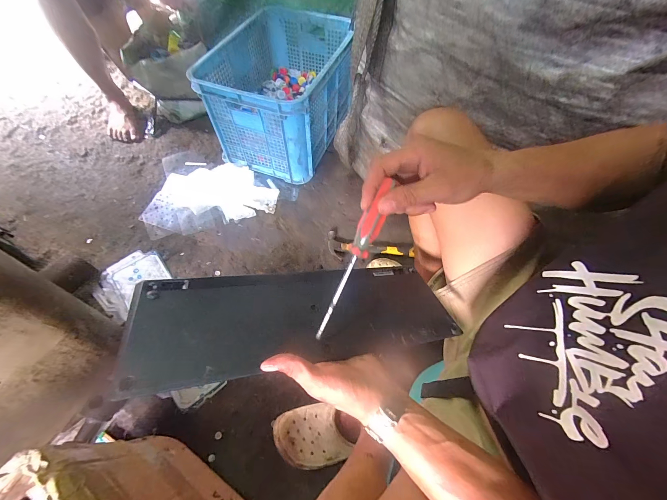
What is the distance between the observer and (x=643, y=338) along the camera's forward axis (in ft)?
0.693

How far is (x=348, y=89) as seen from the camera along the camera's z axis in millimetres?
1006

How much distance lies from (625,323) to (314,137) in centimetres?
85.3

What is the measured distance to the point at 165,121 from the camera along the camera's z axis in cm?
109.1

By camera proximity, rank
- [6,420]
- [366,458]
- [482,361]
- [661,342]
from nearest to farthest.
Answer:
[661,342] < [482,361] < [366,458] < [6,420]

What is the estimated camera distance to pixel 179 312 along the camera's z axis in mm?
319

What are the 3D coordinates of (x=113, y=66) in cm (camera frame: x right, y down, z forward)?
(-88.9, -74.2, 113.4)

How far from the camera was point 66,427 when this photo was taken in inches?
22.86

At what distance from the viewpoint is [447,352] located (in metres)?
0.472

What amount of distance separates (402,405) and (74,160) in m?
1.239

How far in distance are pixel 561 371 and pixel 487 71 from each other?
0.445 meters

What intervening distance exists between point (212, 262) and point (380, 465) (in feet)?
2.129

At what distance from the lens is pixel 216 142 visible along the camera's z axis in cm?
105.0

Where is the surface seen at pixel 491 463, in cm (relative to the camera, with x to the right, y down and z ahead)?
(15.6, 21.0, 27.6)

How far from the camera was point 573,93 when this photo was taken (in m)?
0.403

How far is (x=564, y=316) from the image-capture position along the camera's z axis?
0.279 meters

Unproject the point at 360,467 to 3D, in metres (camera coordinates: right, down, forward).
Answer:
(0.037, 0.292, 0.377)

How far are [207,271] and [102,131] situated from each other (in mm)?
738

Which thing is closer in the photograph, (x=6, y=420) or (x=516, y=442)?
(x=516, y=442)

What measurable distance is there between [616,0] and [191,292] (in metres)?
0.603

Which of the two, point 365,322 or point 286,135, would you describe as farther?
point 286,135

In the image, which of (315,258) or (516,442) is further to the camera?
(315,258)

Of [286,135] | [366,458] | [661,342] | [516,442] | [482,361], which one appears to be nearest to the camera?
[661,342]
